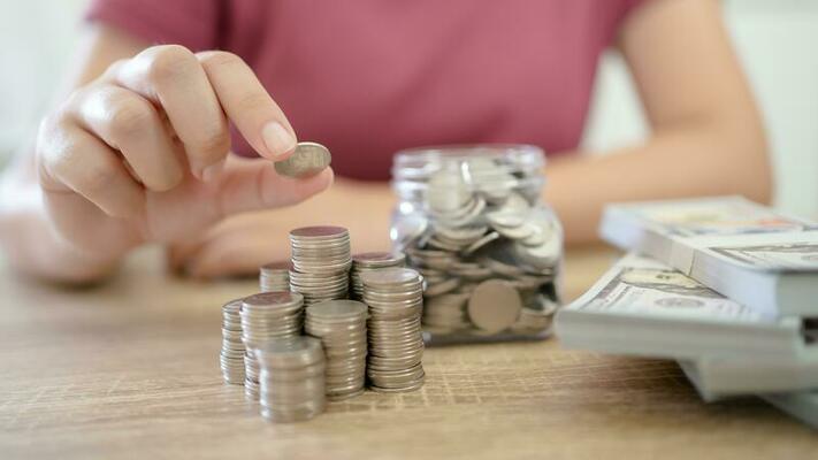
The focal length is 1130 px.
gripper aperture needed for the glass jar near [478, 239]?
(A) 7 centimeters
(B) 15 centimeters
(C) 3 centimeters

A

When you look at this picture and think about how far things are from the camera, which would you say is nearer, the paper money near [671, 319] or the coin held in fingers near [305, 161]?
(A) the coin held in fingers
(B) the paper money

B

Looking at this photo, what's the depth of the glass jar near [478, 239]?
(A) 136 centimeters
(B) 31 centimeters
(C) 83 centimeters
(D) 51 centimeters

D

